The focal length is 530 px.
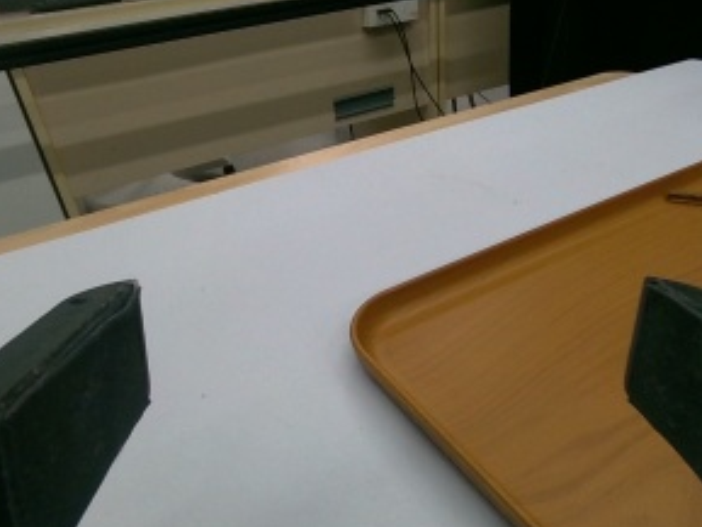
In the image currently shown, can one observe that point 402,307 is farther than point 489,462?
Yes

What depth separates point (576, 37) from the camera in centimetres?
136.2

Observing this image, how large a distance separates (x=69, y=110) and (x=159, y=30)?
40.5cm

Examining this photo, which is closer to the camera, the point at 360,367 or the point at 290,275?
the point at 360,367

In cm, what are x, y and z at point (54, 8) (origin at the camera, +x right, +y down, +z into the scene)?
(-76.7, -65.9, 132.8)

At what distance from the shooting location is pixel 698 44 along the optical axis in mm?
1117

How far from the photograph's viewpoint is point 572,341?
0.224 metres

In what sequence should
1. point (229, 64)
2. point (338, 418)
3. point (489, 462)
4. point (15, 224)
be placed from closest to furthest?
point (489, 462) < point (338, 418) < point (15, 224) < point (229, 64)

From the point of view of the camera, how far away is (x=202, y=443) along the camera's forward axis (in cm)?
19.7

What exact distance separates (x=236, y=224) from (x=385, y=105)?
1339 millimetres

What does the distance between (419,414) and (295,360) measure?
0.069m

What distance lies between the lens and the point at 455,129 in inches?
19.88

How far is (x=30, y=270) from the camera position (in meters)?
0.336

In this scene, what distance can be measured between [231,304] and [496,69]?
5.536 feet

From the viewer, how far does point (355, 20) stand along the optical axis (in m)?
1.448

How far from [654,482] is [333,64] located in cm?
146.1

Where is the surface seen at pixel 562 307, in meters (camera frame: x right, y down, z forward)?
(0.097, 0.020, 0.246)

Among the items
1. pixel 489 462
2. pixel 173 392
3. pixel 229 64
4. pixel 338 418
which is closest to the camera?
pixel 489 462

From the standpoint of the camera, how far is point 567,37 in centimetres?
138.3

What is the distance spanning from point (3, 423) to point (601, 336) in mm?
223

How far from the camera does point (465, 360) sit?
0.725ft

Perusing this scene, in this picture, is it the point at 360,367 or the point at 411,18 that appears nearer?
the point at 360,367

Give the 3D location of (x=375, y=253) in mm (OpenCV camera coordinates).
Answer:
(14, -6, 312)
